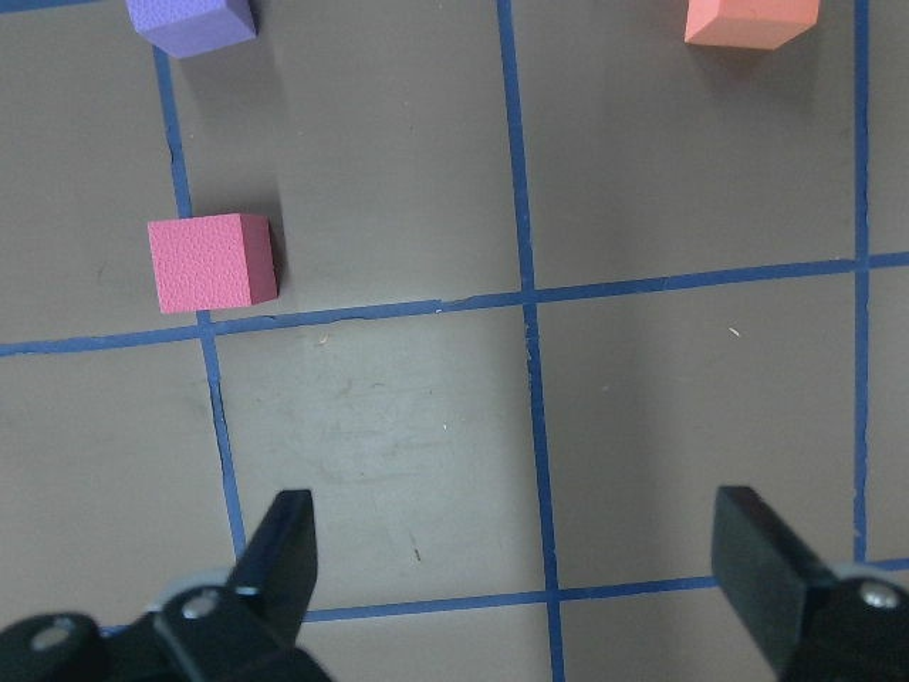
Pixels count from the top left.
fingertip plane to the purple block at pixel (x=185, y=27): 29.1 centimeters
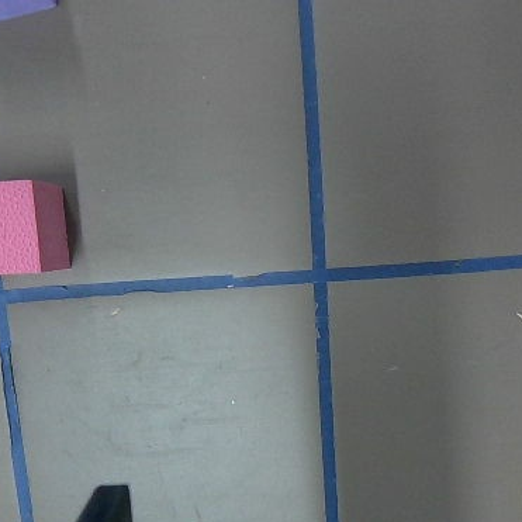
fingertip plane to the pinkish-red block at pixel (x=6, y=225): 27.3 centimeters
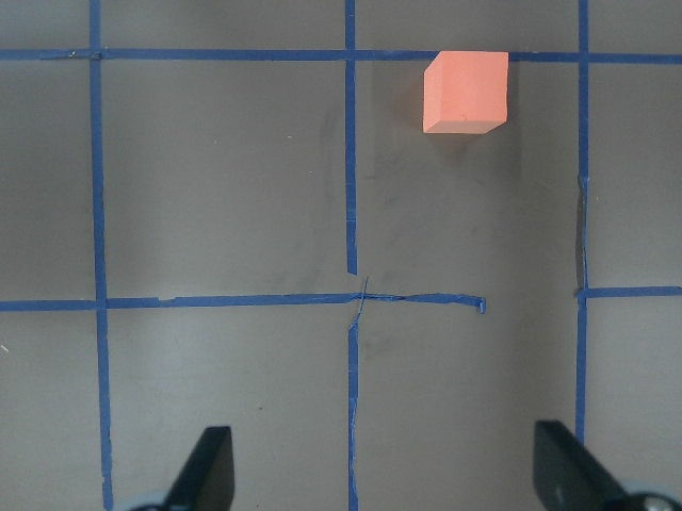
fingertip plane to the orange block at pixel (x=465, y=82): 29.1 centimeters
